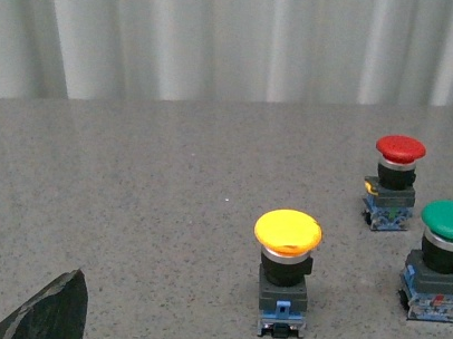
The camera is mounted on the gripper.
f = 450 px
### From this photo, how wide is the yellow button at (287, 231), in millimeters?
39 millimeters

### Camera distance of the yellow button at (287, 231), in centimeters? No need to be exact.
26 centimeters

